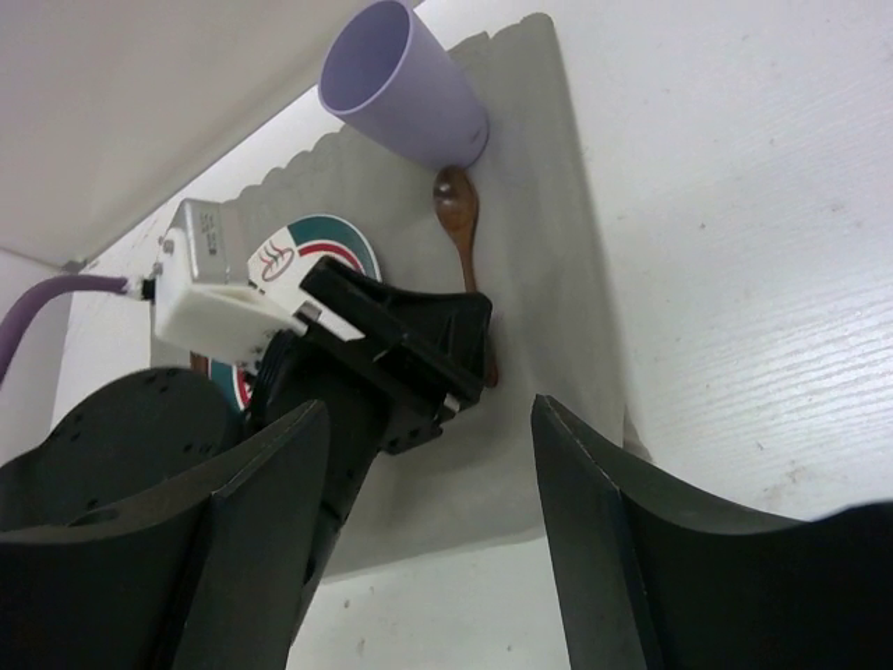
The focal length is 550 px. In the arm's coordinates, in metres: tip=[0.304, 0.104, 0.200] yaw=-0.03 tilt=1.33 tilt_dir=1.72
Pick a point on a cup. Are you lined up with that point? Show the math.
Cup: pixel (405, 87)
Where the gripper would land, going straight down: (640, 483)
Error right in the image ≈ -0.068 m
Error up in the image ≈ 0.216 m
Image right, in the arm's axes = (cos(yaw), sin(yaw)) = (cos(-0.03), sin(-0.03)) = (1.000, -0.030)
Image up, in the arm's axes = (-sin(yaw), cos(yaw)) = (0.030, 1.000)
Move = error right × image right + error up × image up = -0.068 × (1.000, -0.030) + 0.216 × (0.030, 1.000) = (-0.062, 0.218) m
Goal = tip + move = (0.304, 0.104) + (-0.062, 0.218) = (0.242, 0.322) m
Distance to move = √((-0.062)² + 0.218²) = 0.227 m
Lined up (within 0.02 m)? 0.227 ≥ 0.02, so no
